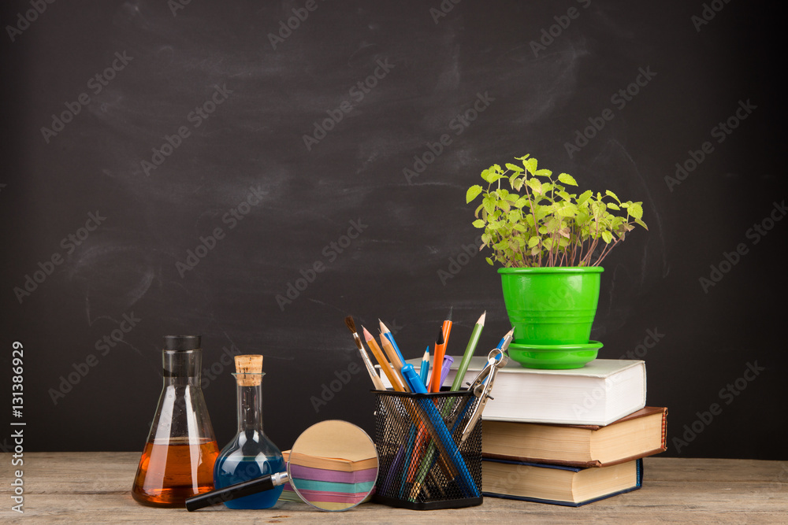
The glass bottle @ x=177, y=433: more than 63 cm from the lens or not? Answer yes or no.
yes
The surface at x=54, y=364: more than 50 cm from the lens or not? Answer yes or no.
yes
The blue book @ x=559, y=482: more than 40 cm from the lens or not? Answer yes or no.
yes
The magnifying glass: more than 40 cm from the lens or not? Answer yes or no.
yes
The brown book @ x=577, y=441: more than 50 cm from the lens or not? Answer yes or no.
yes
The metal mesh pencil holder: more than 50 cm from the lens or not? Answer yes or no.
yes
